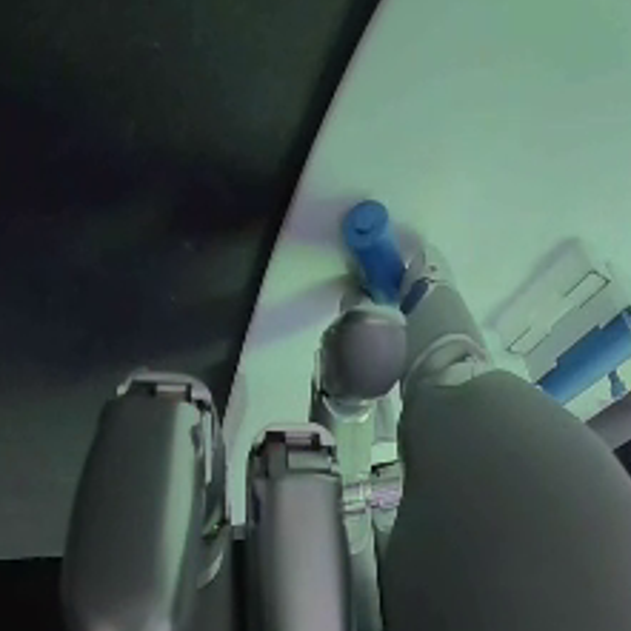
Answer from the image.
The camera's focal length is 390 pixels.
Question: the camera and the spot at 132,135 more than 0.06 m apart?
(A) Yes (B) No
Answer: (A) Yes

